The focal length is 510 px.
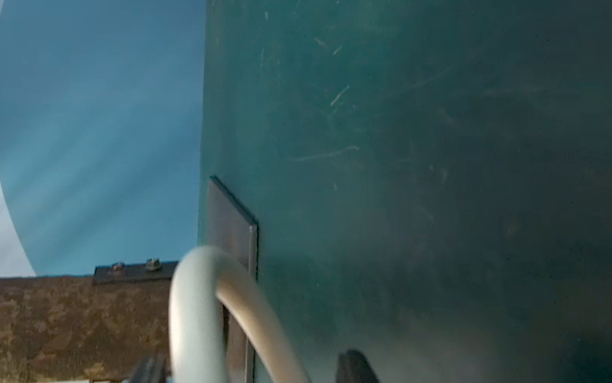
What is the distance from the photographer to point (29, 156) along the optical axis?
1.553 ft

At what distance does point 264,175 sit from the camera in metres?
0.253

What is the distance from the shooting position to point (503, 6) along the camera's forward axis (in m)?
0.094

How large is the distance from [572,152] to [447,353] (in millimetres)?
50

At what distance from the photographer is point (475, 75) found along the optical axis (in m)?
0.103

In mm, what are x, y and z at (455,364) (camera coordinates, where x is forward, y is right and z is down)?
(114, 29, 31)

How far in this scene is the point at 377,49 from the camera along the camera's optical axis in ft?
0.458

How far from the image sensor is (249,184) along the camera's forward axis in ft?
0.930

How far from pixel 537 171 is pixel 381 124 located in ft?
0.176

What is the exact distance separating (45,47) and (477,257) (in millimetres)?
477

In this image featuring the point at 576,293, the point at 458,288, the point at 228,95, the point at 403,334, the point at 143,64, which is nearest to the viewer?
the point at 576,293

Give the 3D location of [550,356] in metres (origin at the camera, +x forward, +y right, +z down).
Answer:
(0.091, 0.037, 0.023)

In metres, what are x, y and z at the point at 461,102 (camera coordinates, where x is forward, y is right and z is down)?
(0.107, 0.031, -0.018)

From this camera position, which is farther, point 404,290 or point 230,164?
point 230,164

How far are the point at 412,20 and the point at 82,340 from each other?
25.9cm

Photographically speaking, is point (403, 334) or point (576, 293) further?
point (403, 334)

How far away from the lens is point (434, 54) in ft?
0.376

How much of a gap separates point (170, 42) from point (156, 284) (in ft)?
0.867

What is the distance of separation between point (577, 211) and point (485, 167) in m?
0.021

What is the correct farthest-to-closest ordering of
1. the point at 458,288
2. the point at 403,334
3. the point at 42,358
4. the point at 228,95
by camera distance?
the point at 228,95 → the point at 42,358 → the point at 403,334 → the point at 458,288

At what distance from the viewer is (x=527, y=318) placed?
0.094 meters

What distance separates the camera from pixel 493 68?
98 millimetres

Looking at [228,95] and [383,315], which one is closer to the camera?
[383,315]
